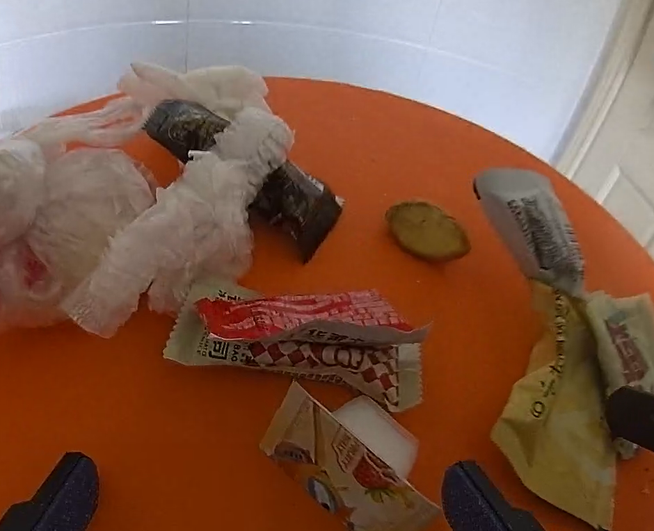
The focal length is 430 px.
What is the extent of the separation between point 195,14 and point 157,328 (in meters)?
0.902

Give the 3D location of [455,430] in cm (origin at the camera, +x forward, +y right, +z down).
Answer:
(20.2, 6.6, 7.9)

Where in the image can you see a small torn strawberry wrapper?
[346, 472]

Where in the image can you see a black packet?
(300, 206)

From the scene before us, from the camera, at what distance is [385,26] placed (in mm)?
971

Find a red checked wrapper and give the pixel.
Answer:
(308, 341)

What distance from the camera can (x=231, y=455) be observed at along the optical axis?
17.3cm

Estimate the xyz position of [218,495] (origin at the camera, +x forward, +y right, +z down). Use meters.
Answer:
(0.160, -0.043, 0.094)

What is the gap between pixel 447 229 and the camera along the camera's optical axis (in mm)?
297

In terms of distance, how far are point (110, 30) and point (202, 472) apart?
0.997 metres

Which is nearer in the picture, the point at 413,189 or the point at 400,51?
the point at 413,189

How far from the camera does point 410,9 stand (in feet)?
3.086

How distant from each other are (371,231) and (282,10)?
839mm

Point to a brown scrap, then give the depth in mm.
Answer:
(426,230), 291 mm

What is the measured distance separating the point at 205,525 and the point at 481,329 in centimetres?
18.7

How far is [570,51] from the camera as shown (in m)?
1.072

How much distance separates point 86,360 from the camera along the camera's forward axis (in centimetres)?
18.5

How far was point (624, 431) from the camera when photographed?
0.167m

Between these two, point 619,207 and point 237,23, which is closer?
point 237,23

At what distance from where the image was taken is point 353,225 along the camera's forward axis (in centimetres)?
28.8
